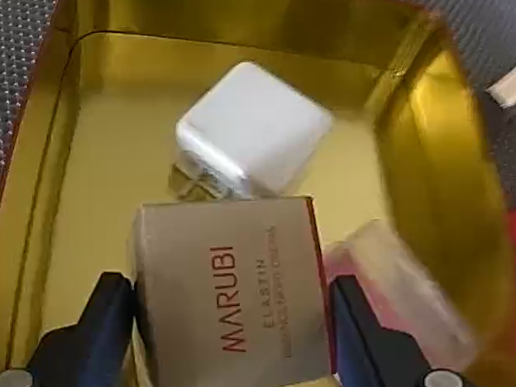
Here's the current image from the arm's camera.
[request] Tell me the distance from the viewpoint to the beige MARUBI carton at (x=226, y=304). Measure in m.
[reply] 0.110 m
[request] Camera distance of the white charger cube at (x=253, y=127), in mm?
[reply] 192 mm
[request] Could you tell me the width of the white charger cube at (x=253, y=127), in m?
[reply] 0.049 m
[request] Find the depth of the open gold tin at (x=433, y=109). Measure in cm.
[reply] 22.1 cm
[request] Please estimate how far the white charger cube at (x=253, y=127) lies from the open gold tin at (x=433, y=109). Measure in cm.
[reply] 9.1 cm
